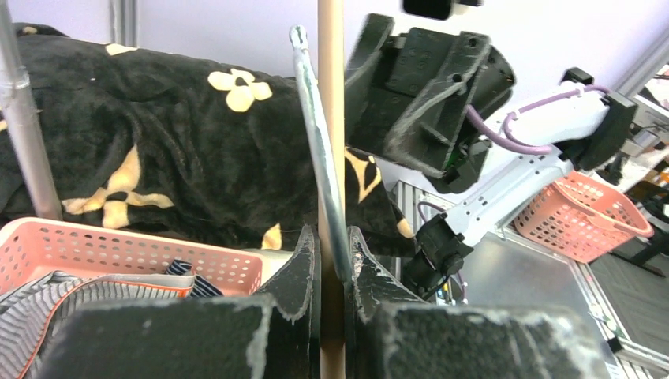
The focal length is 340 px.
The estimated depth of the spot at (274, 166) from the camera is 51.2 cm.
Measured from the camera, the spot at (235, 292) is 50.2 cm away.
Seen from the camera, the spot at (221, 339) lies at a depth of 3.2 cm.
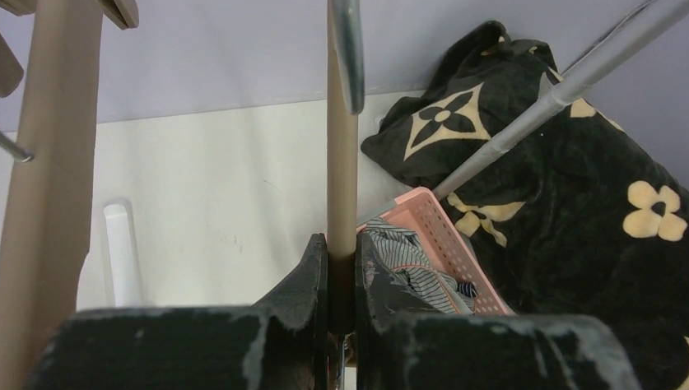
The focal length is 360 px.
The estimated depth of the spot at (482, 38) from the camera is 61.6 cm.
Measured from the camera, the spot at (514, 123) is 38.0 cm away.
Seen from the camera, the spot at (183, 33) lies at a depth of 47.3 cm.
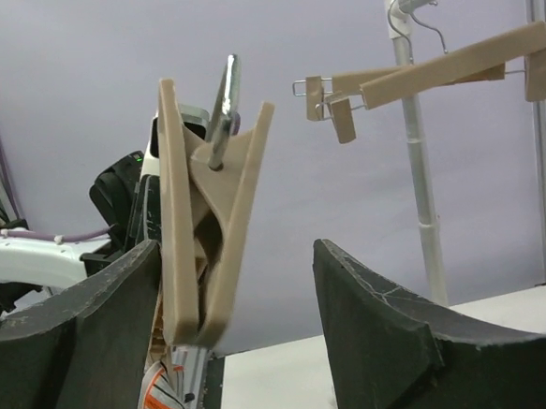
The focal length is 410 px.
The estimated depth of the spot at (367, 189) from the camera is 79.6 cm.
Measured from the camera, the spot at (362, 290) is 9.5 cm away.
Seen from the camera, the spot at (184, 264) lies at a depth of 7.8 cm.
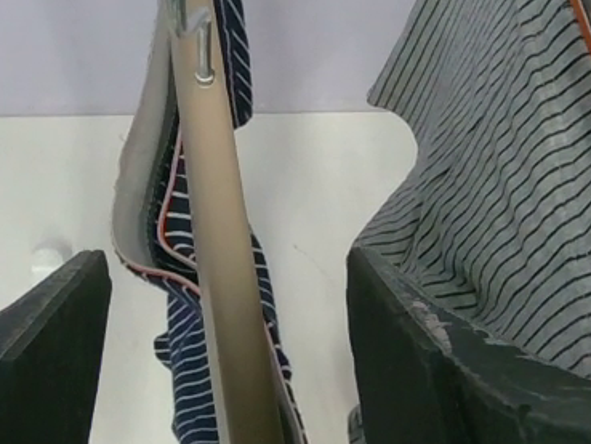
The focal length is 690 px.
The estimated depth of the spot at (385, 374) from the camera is 11.2 cm.
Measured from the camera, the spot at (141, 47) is 59.9 cm away.
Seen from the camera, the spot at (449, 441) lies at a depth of 8.1 cm.
